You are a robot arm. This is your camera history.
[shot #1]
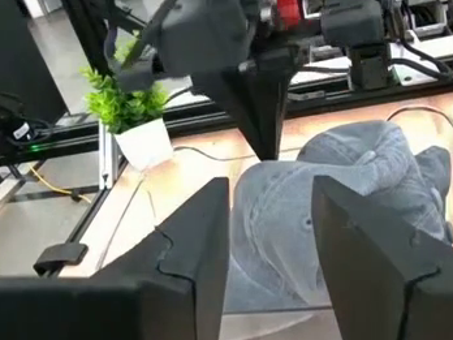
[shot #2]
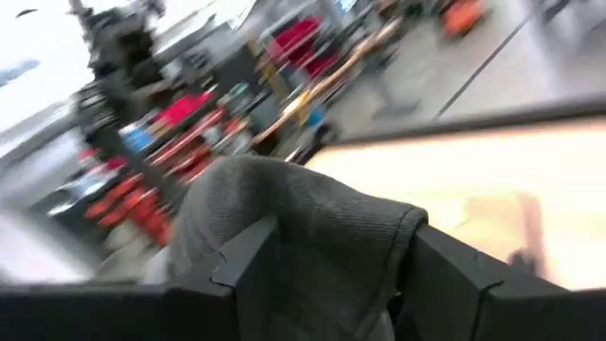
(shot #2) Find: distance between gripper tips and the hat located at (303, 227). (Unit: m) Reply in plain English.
Approximately 0.015m.

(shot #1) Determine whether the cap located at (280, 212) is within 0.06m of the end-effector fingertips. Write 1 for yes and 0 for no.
0

